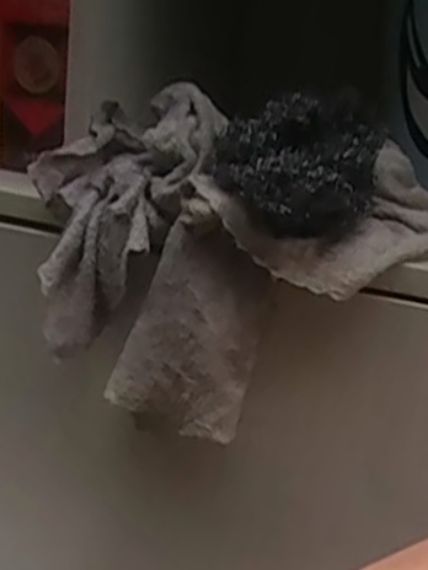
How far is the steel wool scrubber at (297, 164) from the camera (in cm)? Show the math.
Endpoints: (208, 164), (375, 164)
Actual size ≈ 10.0 cm
Size in the image = 375 − 208 = 167 px
Focal length ≈ 800 px
Distance from the camera = focal length × actual size ÷ size in the image = 800 × 10.0 ÷ 167 = 47.9 cm
